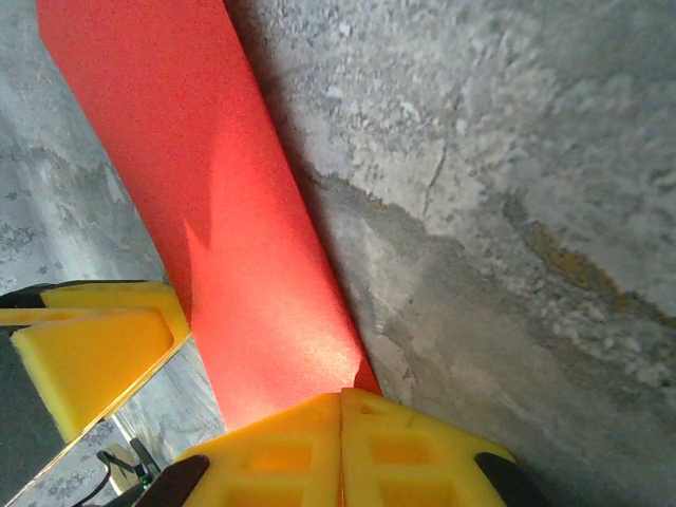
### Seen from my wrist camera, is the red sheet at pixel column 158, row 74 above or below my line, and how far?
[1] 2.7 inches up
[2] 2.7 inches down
[1]

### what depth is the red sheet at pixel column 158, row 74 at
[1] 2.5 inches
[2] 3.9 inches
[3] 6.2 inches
[2]

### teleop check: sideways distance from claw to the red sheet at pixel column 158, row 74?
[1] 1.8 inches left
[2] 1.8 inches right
[1]

